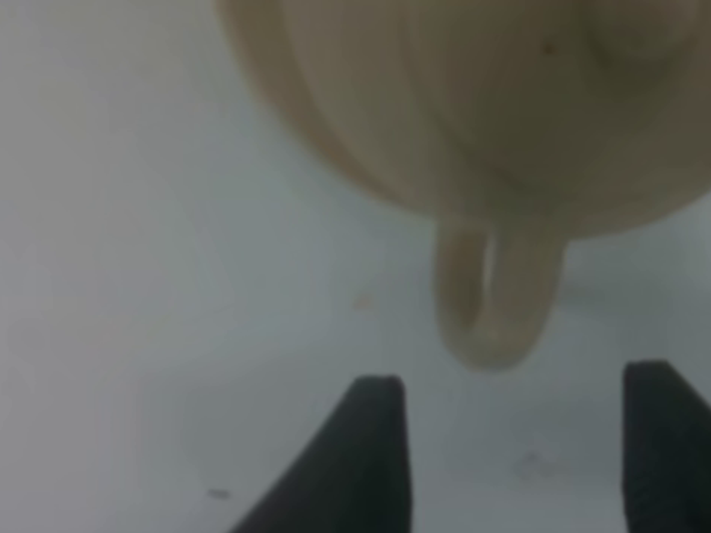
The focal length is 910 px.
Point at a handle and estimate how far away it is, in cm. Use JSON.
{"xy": [492, 326], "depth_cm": 19.7}
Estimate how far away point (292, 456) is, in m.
0.20
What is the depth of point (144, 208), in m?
0.17
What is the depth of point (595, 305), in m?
0.21
